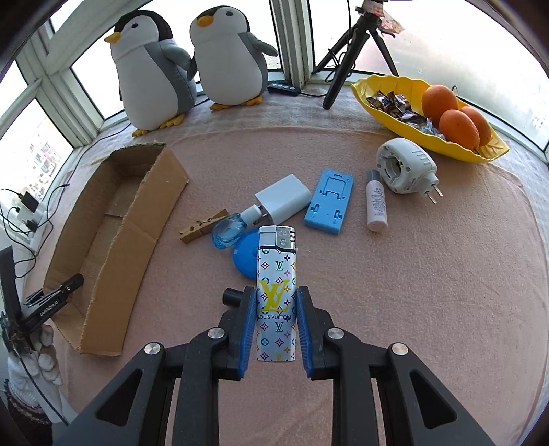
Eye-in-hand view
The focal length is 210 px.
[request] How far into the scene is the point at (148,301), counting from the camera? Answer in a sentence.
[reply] From the viewpoint of this photo, the point at (148,301) is 197 mm away.
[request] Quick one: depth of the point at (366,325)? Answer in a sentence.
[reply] Looking through the camera, the point at (366,325) is about 160 mm away.
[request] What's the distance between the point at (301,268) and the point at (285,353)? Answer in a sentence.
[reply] The vector from the point at (301,268) to the point at (285,353) has a length of 95 mm.
